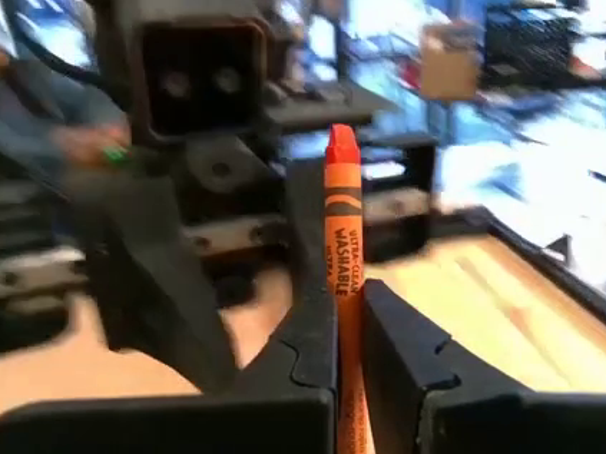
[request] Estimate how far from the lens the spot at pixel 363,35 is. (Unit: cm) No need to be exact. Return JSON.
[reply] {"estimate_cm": 344}
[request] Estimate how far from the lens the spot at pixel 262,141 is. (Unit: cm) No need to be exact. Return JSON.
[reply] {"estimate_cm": 19}
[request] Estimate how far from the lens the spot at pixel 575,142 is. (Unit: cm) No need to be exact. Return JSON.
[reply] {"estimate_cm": 351}
